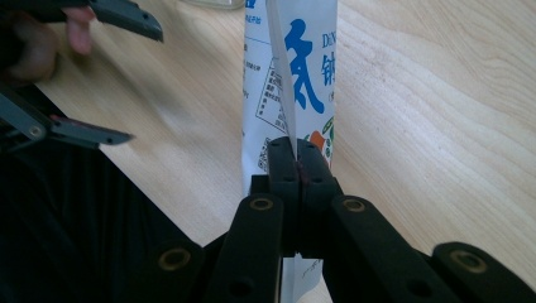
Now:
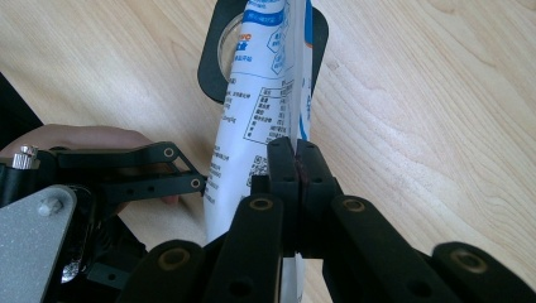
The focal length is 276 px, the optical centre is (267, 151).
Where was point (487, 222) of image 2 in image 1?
[488, 90]
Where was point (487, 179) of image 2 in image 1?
[482, 41]
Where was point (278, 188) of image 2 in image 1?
on the gripper
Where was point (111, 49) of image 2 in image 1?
out of view
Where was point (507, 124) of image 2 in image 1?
out of view
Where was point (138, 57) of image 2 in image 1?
out of view
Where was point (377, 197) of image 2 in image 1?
[357, 77]
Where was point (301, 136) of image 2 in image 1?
moved
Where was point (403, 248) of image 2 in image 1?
on the gripper
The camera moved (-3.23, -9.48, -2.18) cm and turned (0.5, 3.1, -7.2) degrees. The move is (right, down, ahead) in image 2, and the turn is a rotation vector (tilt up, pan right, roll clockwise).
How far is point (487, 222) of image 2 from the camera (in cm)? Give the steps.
In image 1: (488, 90)
Lens distortion: small
With the camera's turn undone = (488, 90) rotated by (-0.5, -3.1, 7.2) degrees = (470, 121)
Disparity in y = 121 - 222 = -101 px
Pixels from centre = 121 - 151 = -30 px
Depth = (focal length * move down - pixels from centre * move ahead) / disparity = (276 * (-9.48) - (-30) * (-2.18)) / (-101) = (-2616.48 - 65.4) / (-101) = -2681.88 / (-101) = 26.6 cm
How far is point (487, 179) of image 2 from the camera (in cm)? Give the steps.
In image 1: (482, 41)
Lens distortion: small
With the camera's turn undone = (482, 41) rotated by (-0.5, -3.1, 7.2) degrees = (470, 74)
Disparity in y = 74 - 179 = -105 px
Pixels from centre = 74 - 151 = -77 px
Depth = (focal length * move down - pixels from centre * move ahead) / disparity = (276 * (-9.48) - (-77) * (-2.18)) / (-105) = (-2616.48 - 167.86) / (-105) = -2784.34 / (-105) = 26.5 cm
